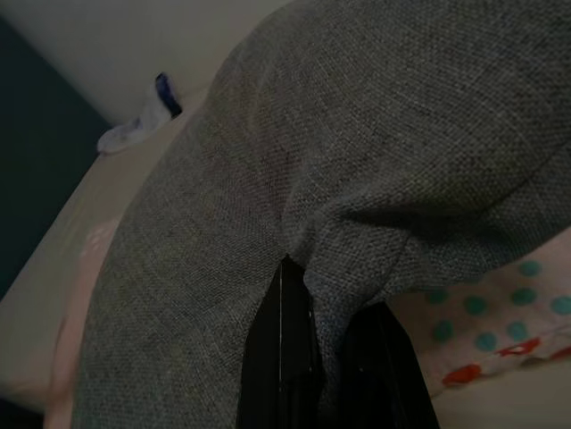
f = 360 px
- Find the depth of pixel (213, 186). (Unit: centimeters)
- About 13.1 cm from the camera.
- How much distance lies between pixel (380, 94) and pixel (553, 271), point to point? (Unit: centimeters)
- About 25.9 cm.
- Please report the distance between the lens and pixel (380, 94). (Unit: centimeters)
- Around 7.5 cm.
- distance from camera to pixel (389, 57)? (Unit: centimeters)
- That's 7.6 cm.
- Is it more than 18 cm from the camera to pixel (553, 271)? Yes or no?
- Yes.
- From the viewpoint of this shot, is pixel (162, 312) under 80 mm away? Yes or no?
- No.
